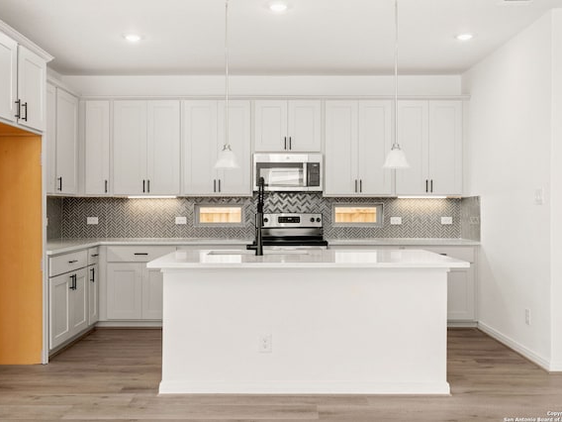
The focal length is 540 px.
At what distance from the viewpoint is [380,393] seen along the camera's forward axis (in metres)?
3.49

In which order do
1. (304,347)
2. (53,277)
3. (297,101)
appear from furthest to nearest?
1. (297,101)
2. (53,277)
3. (304,347)

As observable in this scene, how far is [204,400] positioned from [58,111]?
10.4ft

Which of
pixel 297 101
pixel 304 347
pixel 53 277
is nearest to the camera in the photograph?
pixel 304 347

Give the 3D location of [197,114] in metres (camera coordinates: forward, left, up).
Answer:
(5.68, 0.88, 1.02)

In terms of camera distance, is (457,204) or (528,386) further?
(457,204)

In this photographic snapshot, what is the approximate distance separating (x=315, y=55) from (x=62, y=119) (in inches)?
98.9

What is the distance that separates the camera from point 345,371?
3.52 meters

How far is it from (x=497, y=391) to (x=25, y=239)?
359 centimetres

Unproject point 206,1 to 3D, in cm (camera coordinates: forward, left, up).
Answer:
(386, 53, 150)

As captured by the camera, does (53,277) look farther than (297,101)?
No

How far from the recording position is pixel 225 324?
3.51 metres

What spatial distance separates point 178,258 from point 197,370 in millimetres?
745

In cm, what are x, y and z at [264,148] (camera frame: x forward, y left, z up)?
(569, 17, 66)

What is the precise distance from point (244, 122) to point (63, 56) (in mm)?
1882

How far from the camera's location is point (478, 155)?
5.45m

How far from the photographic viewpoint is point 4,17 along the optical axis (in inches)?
164

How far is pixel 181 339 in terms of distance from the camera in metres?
3.51

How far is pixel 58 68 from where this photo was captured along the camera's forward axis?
5.71 meters

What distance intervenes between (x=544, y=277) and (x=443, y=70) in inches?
104

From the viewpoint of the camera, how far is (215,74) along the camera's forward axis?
594cm

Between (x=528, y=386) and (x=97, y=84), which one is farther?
(x=97, y=84)

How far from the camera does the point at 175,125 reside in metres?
5.68
